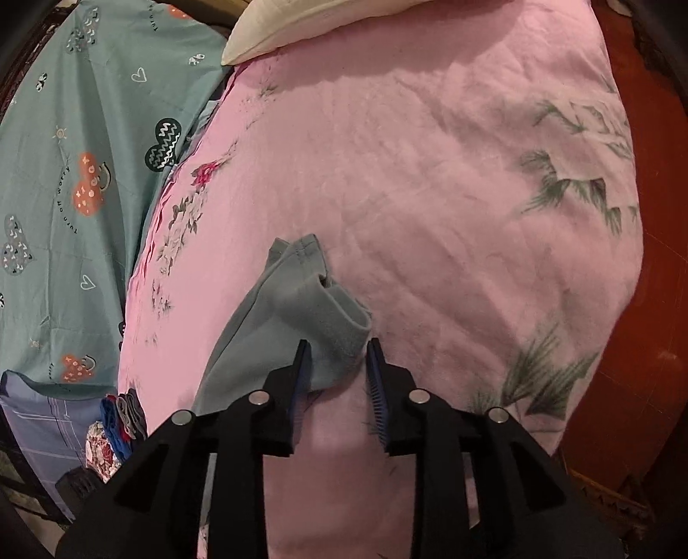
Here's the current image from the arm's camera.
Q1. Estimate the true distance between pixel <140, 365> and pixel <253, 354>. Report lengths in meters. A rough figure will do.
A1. I get 0.58 meters.

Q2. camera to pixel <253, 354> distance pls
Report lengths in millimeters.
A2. 161 millimeters, roughly.

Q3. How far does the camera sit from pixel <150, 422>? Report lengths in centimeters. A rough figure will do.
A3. Close to 44 centimeters.

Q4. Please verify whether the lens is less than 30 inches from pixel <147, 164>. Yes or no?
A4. Yes

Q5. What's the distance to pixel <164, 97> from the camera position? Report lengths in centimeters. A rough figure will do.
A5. Somewhere near 44 centimeters.

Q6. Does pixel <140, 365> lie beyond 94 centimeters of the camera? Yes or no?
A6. No

